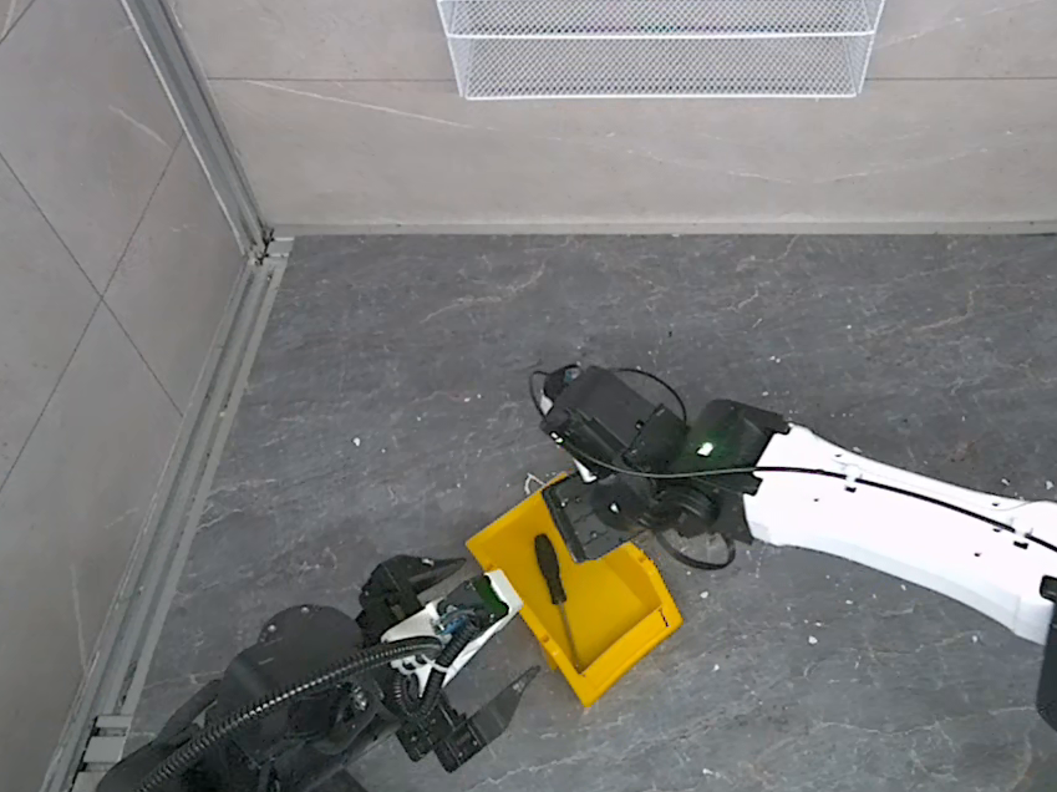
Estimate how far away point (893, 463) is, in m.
1.009
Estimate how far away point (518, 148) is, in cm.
117.5
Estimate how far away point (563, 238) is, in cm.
122.9
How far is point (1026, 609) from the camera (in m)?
0.476
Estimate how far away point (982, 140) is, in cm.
116.9
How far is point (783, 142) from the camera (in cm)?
117.4
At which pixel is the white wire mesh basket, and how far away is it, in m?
(535, 10), 0.924 m
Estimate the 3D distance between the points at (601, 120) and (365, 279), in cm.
37.3
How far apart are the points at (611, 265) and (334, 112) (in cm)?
39.6
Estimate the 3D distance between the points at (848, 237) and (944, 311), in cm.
16.7
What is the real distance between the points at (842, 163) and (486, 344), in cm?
51.9
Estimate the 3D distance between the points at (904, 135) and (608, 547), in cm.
70.2
